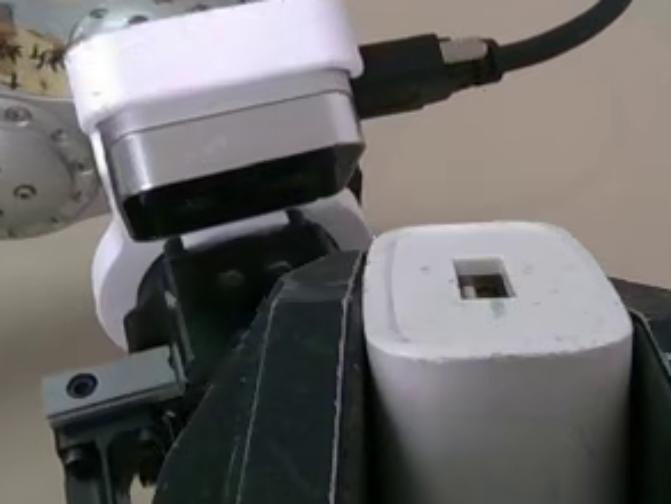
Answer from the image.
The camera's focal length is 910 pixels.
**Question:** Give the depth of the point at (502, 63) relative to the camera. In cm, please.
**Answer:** 17.5

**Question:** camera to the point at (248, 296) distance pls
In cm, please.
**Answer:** 18.6

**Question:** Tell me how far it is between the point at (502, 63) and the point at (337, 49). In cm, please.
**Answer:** 4.2

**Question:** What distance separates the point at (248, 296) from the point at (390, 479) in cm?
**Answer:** 11.5

